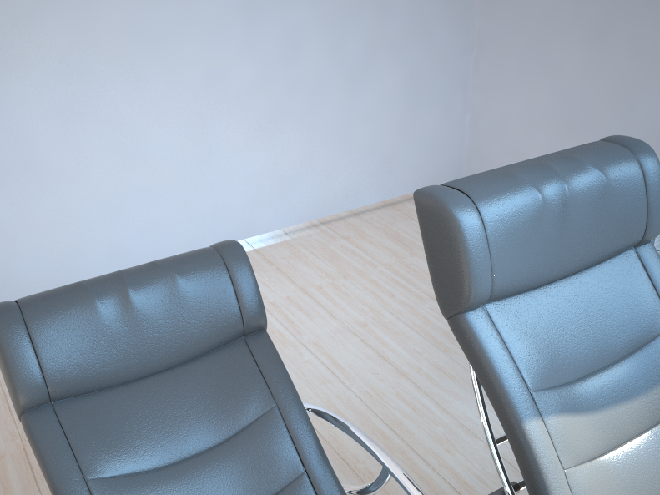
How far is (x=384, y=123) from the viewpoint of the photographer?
4.52 metres

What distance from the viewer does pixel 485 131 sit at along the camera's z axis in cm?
477

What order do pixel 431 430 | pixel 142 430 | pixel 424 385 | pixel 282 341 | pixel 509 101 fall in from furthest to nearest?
1. pixel 509 101
2. pixel 282 341
3. pixel 424 385
4. pixel 431 430
5. pixel 142 430

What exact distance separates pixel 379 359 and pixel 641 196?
155 cm

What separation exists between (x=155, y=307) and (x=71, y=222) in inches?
73.4

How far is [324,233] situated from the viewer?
14.5 feet

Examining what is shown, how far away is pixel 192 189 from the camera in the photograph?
3.99m

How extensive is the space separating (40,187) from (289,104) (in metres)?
1.39

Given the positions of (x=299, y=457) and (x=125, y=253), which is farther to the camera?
(x=125, y=253)

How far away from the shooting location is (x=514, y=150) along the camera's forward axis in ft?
15.1

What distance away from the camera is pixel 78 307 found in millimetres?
1956

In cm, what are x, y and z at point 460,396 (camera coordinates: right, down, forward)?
(54, 61, 305)

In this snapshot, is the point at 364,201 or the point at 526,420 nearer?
the point at 526,420

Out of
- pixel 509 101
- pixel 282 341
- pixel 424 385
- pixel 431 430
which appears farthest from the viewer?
pixel 509 101

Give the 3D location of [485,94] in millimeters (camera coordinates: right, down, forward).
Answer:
(973, -957, 4684)

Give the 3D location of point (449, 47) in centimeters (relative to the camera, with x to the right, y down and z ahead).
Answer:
(73, -122, 456)

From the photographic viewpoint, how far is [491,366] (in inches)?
69.7

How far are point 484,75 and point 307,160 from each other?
1273mm

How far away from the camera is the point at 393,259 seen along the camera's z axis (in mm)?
4125

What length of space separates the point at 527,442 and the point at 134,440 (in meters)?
0.99

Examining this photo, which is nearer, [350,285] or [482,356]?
[482,356]

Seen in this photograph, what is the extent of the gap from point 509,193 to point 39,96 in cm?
244

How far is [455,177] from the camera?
502 cm
